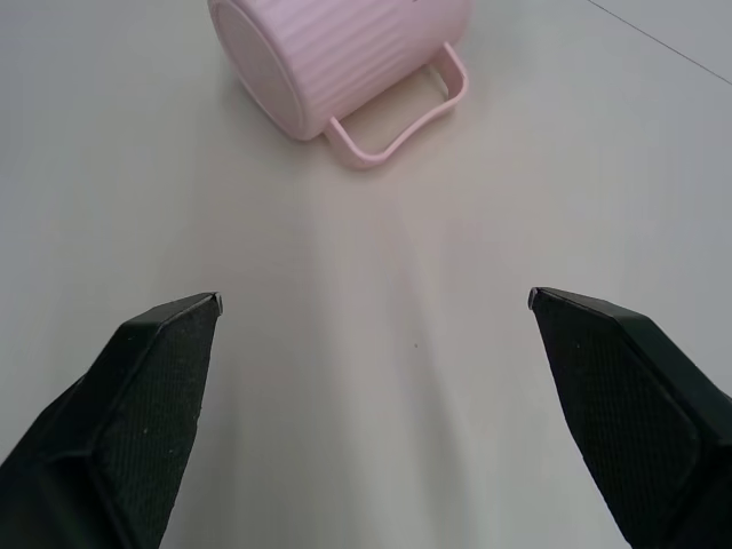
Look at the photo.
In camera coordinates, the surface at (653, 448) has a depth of sixty-one millimetres.
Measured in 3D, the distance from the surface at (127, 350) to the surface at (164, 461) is nineteen millimetres.
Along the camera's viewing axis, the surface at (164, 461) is seventy millimetres out.
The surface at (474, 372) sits one hundred eighty-seven millimetres from the camera.
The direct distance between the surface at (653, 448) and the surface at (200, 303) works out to eighty millimetres.
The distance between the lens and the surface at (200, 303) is ninety-one millimetres.
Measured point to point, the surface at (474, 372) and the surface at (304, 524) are eighty-eight millimetres apart.
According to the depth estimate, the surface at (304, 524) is one hundred sixty-six millimetres from the camera.
